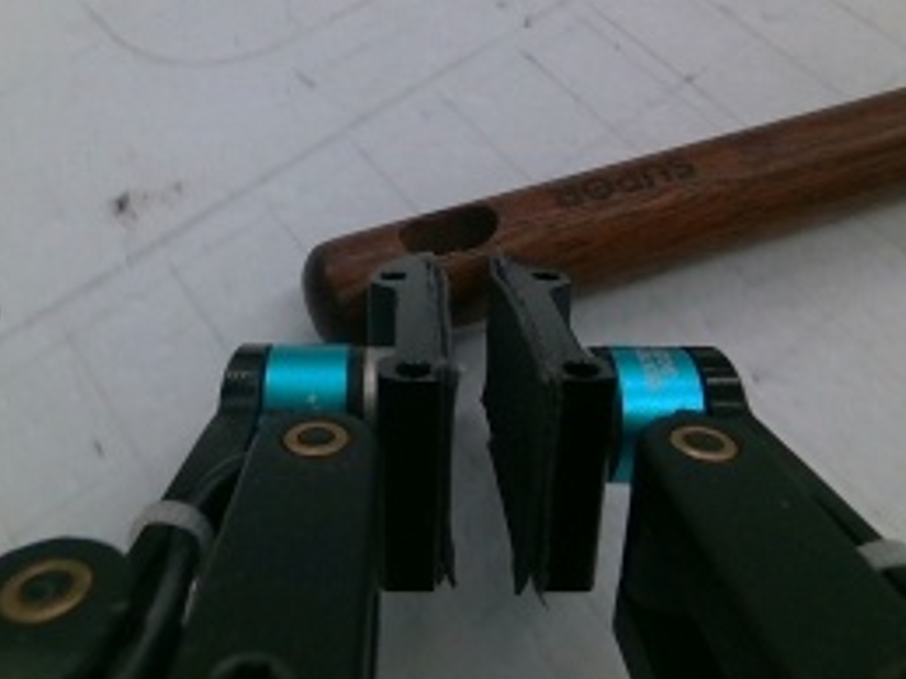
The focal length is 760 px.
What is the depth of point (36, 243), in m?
0.133
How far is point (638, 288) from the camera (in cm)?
12.4
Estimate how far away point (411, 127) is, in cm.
14.2
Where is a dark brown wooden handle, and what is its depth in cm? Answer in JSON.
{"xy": [648, 211], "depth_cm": 10.8}
